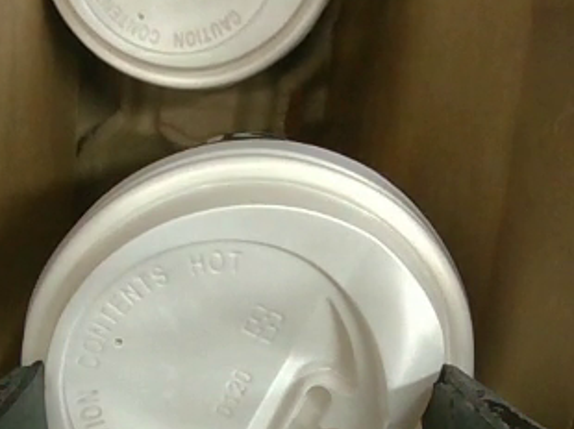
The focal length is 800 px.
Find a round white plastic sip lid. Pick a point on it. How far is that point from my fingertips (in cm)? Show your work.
Where the fingertips would meet: pixel (239, 383), depth ≈ 15.0 cm
Round white plastic sip lid: pixel (249, 309), depth ≈ 14.2 cm
Forward = object depth - fingertip depth = 14.2 - 15.0 = -0.8 cm
Right of the fingertips ≈ 0.2 cm
Down from the fingertips ≈ -1.4 cm
Straight-line distance = √(forward² + right² + down²) = √((-0.8)² + 0.2² + (-1.4)²) = 1.6 cm
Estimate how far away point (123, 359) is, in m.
0.14
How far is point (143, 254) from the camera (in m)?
0.14
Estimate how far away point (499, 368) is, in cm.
15.3
